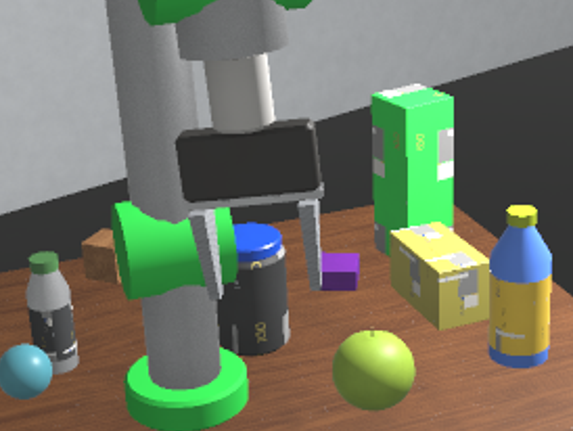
The camera's distance to the jar @ (256, 293) comes out to 1.35 m.
The camera's distance to the point at (164, 337) comes out to 1.24 m.
The camera's distance to the box @ (440, 275) comes out to 1.39 m.
The camera's distance to the block @ (339, 270) comes out to 1.51 m.
The camera's distance to the point at (344, 314) comes out to 1.46 m.
The camera's distance to the bottle @ (519, 293) comes out to 1.30 m.
The distance from the camera to the point at (371, 337) is 1.25 m.
